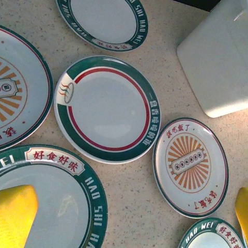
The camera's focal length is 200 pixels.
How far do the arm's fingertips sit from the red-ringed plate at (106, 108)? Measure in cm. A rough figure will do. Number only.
25
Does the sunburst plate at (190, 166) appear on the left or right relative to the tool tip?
right
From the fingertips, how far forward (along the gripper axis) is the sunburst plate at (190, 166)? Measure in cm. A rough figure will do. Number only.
24
